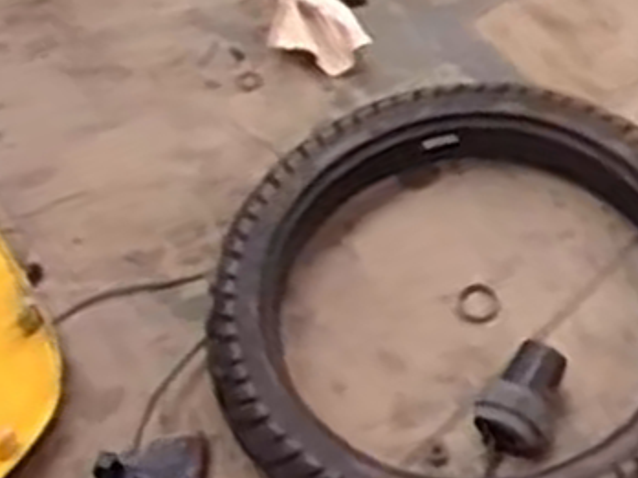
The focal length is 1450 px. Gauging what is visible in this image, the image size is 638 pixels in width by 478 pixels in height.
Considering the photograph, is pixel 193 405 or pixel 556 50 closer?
pixel 193 405

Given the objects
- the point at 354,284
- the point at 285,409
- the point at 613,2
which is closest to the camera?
the point at 285,409

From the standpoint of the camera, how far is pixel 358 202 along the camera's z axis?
1.07 metres

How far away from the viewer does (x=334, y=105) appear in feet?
3.74

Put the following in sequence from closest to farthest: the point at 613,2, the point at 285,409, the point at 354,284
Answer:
the point at 285,409
the point at 354,284
the point at 613,2

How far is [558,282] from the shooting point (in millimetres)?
1043

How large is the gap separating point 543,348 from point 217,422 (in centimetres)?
22.9

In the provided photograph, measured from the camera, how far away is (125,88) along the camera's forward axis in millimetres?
1157

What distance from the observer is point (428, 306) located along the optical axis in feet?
3.42

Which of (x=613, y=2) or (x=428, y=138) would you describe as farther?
(x=613, y=2)

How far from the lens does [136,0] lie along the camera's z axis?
47.46 inches

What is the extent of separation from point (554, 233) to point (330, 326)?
0.588ft

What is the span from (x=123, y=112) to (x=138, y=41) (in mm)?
68

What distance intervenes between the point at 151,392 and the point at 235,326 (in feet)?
0.28

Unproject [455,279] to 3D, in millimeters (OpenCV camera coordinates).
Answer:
(99, 29, 1047)

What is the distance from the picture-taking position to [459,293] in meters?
1.04

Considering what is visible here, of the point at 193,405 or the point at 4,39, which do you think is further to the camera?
the point at 4,39

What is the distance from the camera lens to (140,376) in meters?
1.02

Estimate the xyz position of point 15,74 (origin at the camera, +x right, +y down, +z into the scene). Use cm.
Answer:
(-24.5, -13.3, 117.6)

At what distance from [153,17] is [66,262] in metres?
0.24

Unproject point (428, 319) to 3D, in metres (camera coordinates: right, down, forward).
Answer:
(0.078, 0.058, 1.039)

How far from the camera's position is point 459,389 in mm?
1013

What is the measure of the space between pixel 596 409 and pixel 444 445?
0.11 metres
